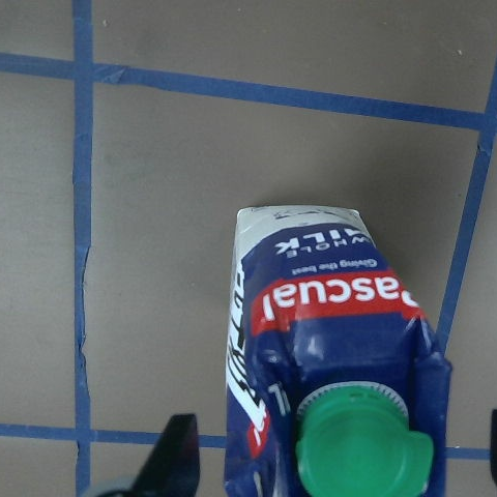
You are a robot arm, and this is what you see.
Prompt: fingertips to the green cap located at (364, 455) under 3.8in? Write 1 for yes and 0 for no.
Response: 1

